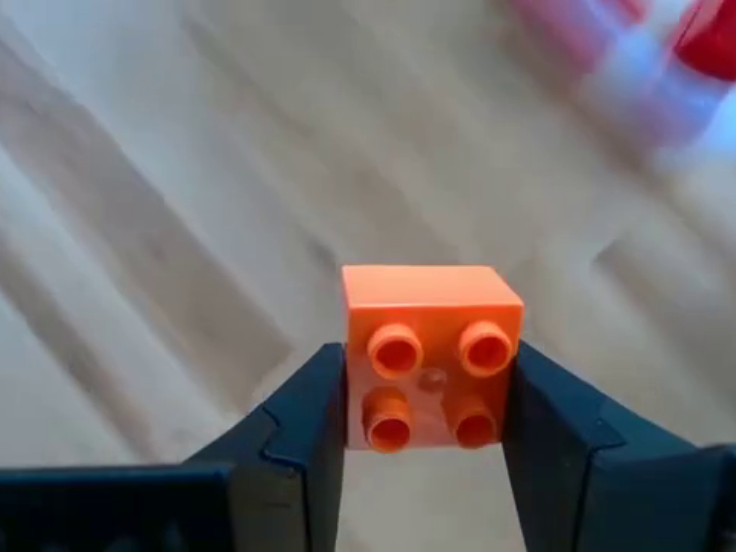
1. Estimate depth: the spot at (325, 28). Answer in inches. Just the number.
9.9
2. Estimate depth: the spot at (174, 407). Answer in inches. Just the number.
9.1
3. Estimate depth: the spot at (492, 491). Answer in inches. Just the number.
9.0
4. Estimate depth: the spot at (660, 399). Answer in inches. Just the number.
9.2
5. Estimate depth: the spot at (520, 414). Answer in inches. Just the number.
3.3
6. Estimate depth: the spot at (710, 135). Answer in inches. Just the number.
9.7
